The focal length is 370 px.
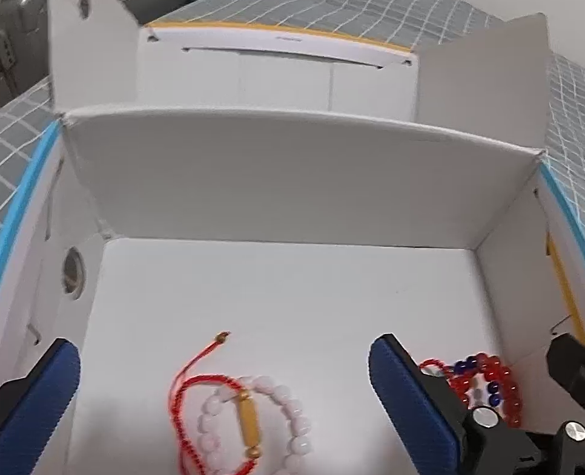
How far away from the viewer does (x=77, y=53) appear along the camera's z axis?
194 millimetres

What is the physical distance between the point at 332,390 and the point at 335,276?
8.8 cm

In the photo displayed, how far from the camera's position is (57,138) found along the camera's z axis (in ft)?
0.563

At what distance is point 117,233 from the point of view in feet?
0.868

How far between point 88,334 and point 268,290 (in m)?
0.133

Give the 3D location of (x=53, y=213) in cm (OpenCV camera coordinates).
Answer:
(-12.9, -1.4, 17.3)

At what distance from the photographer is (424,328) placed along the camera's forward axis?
0.270 metres

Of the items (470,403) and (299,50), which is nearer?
(470,403)

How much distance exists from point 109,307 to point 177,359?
0.207ft

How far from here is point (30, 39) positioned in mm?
448

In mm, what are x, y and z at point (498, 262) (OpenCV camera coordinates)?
(183, 20, 290)

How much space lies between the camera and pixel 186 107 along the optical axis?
0.189 metres

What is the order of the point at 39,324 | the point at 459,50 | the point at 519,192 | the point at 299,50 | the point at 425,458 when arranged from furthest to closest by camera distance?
the point at 299,50 > the point at 459,50 > the point at 519,192 > the point at 39,324 > the point at 425,458

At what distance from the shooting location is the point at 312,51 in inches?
15.81

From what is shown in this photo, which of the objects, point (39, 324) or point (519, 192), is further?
point (519, 192)

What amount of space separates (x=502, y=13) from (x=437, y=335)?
1.103 m

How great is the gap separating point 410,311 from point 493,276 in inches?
3.65

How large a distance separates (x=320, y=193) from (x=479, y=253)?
6.97 inches

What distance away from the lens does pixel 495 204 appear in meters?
0.273

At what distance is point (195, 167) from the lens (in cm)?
22.1

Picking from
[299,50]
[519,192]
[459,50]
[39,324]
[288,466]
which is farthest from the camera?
[299,50]

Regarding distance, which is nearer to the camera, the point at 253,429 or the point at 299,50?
the point at 253,429

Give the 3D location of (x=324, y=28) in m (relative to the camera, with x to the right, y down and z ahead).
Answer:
(0.080, -0.418, 0.665)
